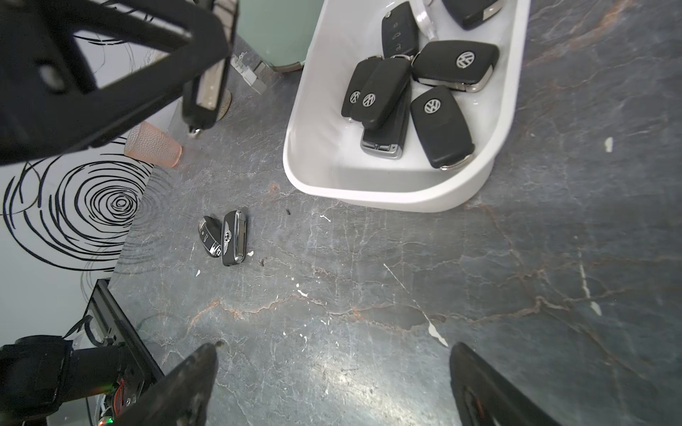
1. How do I reposition the tool tip sideways and up or down so it's aimed at the white storage box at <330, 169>? Tell me briefly.
Roughly 5 millimetres to the left and 16 millimetres up.
2. To have my jaws aim straight at the car key at <441, 127>, which way in my camera view: up or down? Answer in a sentence.
The gripper should go up.
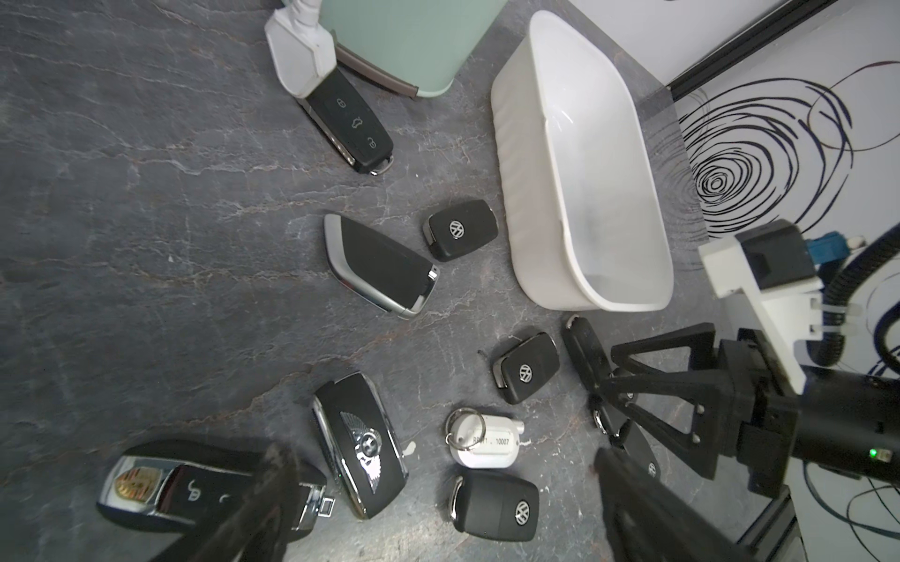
3. How do I reposition the tool tip sideways and up or down so it's aimed at the car key at <335, 106>? Tell me briefly.
Roughly 68 millimetres to the left and 92 millimetres up.
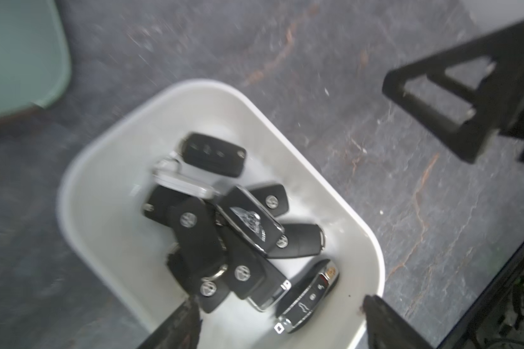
4. How do I reposition the tool tip sideways and up or down so it's aimed at the black car key at <209, 153>? Tell me briefly.
Roughly 75 millimetres to the left and 16 millimetres up.
